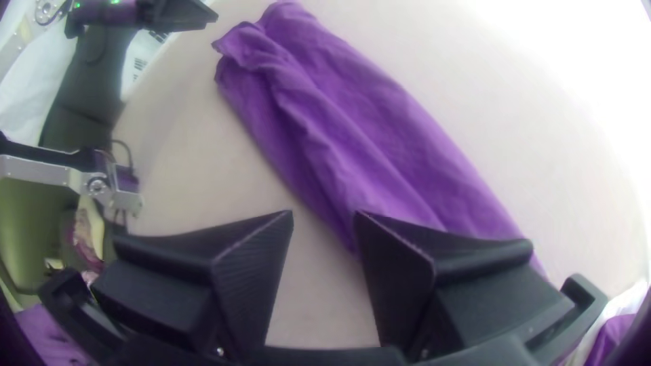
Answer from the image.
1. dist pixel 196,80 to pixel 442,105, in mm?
Around 372mm
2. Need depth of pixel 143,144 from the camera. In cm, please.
Around 36.2cm
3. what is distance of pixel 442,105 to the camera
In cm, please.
Around 21.6cm
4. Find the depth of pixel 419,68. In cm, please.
Around 23.2cm
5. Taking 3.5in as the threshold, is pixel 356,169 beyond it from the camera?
Yes
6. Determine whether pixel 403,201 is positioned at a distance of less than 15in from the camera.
Yes
